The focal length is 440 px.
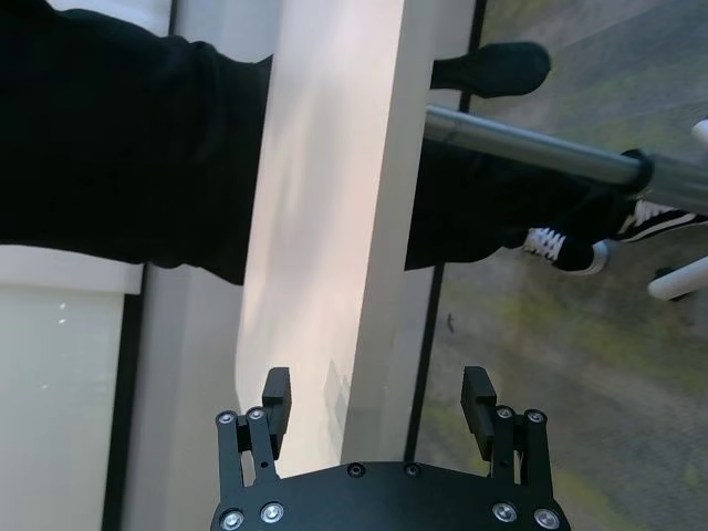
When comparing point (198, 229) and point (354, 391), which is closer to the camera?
point (354, 391)

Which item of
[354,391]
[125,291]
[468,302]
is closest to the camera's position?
[354,391]

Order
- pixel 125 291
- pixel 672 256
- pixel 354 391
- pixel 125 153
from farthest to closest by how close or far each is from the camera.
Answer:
pixel 125 291, pixel 672 256, pixel 125 153, pixel 354 391

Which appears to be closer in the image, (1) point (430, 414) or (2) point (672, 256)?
(2) point (672, 256)

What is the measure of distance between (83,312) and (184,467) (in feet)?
1.964

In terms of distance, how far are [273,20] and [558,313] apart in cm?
117.5

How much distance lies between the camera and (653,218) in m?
0.816

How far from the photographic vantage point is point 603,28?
40.56 inches

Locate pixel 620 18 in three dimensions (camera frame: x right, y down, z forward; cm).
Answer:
(62.4, -58.0, 99.0)

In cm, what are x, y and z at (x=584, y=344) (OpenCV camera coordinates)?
(54.9, 17.4, 100.4)

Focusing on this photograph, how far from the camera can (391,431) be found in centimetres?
173.5

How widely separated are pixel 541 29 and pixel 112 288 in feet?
4.754

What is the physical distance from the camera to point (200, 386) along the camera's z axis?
1406 millimetres

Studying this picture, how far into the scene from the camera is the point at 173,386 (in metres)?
1.379

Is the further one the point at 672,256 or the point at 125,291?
the point at 125,291

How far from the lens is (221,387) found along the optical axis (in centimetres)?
143.0

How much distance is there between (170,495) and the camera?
1.422 meters

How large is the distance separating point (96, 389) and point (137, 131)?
102.4 centimetres

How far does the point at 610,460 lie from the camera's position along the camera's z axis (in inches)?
36.00

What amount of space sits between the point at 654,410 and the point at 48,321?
1.520 meters

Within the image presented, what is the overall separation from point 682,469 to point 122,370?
1409mm

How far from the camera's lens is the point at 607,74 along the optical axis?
1005mm

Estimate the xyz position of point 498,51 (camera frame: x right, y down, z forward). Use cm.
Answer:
(8.5, -12.5, 24.6)
